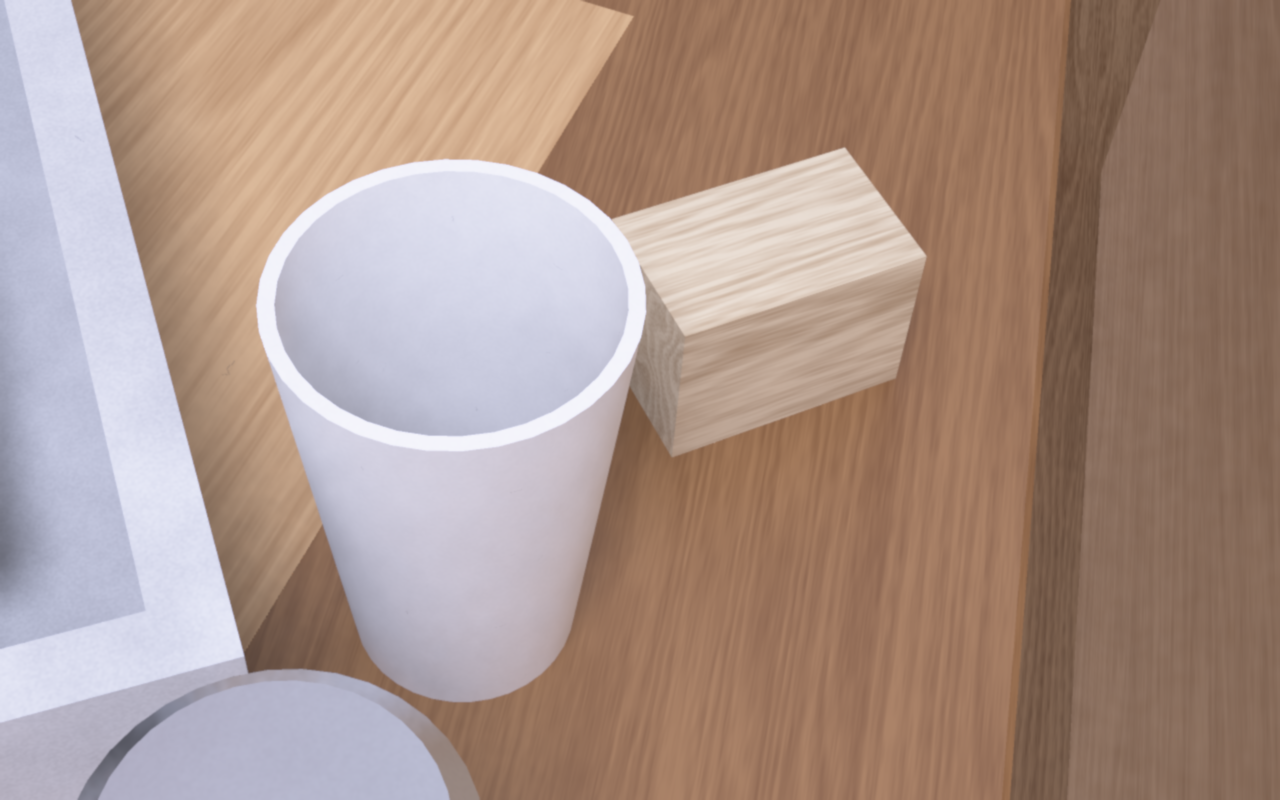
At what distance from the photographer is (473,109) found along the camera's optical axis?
0.505 m

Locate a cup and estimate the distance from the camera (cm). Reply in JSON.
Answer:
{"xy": [455, 352], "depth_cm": 38.1}

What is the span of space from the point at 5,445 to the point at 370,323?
0.366ft

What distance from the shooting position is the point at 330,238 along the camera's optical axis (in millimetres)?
344

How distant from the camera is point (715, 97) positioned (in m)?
0.513

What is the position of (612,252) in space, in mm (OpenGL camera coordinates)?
(-5, 27, -338)

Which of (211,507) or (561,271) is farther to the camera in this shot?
(211,507)

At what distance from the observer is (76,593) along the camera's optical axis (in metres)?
0.401

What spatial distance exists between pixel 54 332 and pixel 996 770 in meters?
0.240

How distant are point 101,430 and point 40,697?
0.132 m

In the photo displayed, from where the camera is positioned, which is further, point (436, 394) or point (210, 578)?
point (436, 394)

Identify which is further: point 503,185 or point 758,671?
point 758,671

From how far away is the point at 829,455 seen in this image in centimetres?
43.9

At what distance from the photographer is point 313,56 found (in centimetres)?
51.5

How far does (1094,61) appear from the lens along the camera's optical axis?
189.9cm

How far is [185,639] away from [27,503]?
0.119m

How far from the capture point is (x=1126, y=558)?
132.7 centimetres

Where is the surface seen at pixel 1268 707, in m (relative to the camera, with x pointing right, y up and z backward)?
(0.306, -0.150, -0.908)
